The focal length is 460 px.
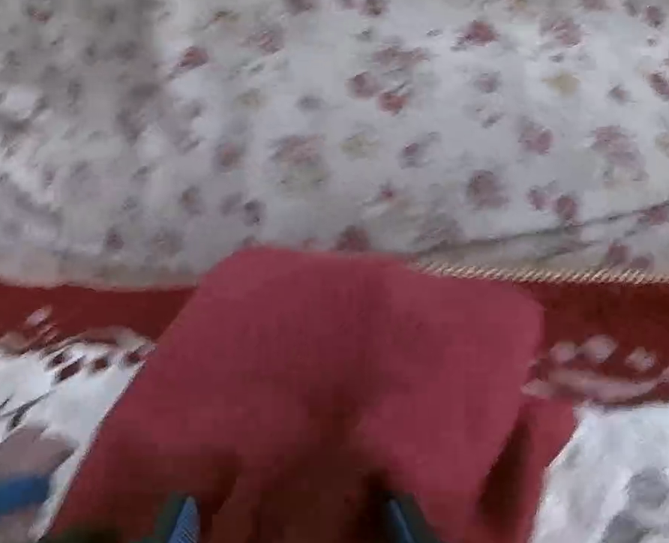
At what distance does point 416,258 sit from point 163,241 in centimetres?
24.8

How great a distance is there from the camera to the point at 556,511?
18.2 cm

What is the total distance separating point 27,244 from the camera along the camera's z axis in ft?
1.673

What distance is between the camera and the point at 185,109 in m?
0.413

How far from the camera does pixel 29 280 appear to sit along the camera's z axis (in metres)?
0.527

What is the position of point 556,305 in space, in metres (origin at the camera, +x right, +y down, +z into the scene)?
(0.169, 0.018, 0.323)

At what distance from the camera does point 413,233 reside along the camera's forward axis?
372 millimetres

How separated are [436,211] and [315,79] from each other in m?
0.153

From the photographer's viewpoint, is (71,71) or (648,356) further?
(71,71)

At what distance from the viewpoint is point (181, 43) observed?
1.321 ft

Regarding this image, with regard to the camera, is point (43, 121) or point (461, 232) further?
point (43, 121)

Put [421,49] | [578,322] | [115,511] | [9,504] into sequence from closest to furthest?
[115,511]
[9,504]
[578,322]
[421,49]

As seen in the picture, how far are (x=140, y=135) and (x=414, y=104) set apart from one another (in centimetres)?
26.9

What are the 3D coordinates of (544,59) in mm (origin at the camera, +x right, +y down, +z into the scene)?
(175, -187, 331)

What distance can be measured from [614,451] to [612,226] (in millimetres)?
188

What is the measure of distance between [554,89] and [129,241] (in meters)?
0.431

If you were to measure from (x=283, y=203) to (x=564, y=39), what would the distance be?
292mm

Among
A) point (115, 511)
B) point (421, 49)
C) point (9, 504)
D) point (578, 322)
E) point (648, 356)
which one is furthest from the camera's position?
point (421, 49)

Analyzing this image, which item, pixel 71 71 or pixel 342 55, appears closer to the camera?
pixel 342 55

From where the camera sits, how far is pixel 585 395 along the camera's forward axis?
0.794 ft

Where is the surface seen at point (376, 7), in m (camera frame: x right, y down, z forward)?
(0.041, -0.238, 0.361)

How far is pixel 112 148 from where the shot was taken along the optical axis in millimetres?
450

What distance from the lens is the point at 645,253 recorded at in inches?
12.43
